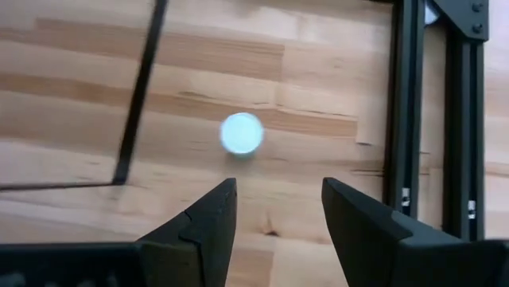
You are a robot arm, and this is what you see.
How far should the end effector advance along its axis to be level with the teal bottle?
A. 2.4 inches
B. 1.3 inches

A

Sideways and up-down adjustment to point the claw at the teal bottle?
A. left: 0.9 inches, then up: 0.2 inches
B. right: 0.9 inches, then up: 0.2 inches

A

